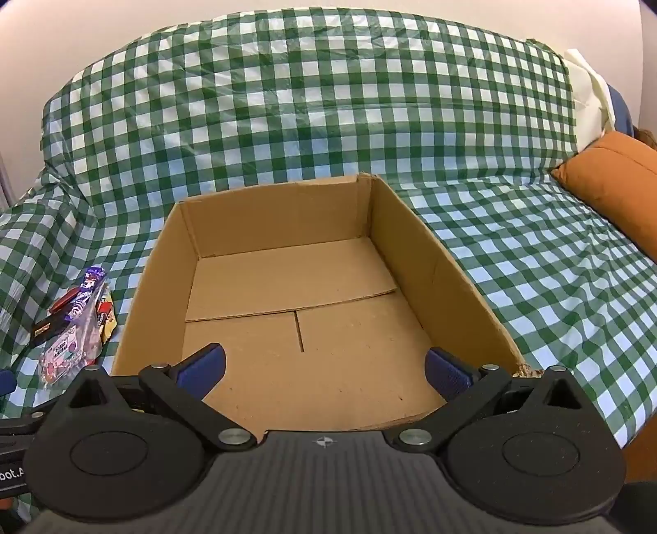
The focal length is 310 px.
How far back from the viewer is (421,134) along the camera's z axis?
610 mm

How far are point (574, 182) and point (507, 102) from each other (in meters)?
0.313

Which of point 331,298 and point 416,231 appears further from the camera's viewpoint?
point 331,298

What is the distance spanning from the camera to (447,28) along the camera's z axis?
517 mm

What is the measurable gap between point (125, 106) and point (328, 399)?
66.6 cm

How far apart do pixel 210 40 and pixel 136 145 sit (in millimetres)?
266

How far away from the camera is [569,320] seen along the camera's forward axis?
1.118 feet

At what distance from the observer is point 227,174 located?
22.84 inches

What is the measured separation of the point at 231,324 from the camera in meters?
0.346

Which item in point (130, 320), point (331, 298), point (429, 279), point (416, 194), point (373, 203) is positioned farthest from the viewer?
point (416, 194)

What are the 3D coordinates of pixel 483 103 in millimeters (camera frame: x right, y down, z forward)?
(387, -420, 595)

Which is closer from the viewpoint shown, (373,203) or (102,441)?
(102,441)

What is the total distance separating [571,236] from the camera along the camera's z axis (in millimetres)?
500

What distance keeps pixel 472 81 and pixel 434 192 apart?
0.314 metres

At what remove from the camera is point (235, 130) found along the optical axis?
547 millimetres

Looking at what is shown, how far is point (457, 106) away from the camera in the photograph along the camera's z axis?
23.32 inches

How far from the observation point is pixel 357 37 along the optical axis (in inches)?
19.90

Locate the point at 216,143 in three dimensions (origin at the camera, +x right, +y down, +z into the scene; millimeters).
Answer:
(-220, -264, 550)

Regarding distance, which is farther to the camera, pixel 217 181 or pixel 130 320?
pixel 217 181

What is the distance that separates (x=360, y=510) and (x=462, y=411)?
1.51 inches

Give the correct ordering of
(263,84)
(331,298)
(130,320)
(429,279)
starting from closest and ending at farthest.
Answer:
(130,320), (429,279), (331,298), (263,84)

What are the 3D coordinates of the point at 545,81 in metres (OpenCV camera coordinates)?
(0.649, -0.571, 0.588)

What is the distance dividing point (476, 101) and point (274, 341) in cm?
70.1
